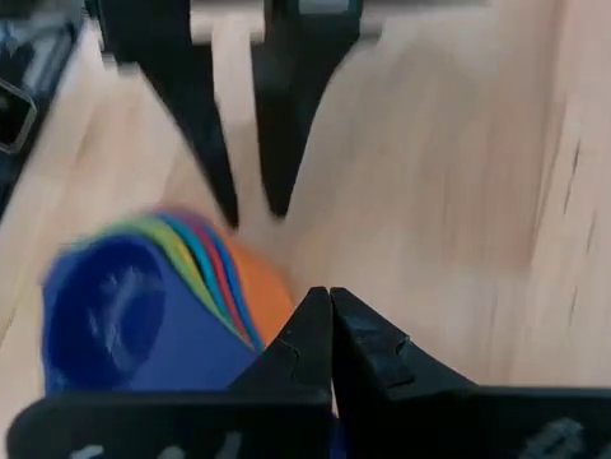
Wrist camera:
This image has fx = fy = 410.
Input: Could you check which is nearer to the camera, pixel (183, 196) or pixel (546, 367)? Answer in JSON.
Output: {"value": "pixel (546, 367)"}
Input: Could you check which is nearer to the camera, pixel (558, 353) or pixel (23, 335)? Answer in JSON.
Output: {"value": "pixel (558, 353)"}
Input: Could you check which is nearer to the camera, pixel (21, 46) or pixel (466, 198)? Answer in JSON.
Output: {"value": "pixel (466, 198)"}
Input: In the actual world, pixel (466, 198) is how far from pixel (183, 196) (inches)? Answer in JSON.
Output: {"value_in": 5.8}
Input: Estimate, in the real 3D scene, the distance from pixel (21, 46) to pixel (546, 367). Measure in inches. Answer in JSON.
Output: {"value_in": 15.3}
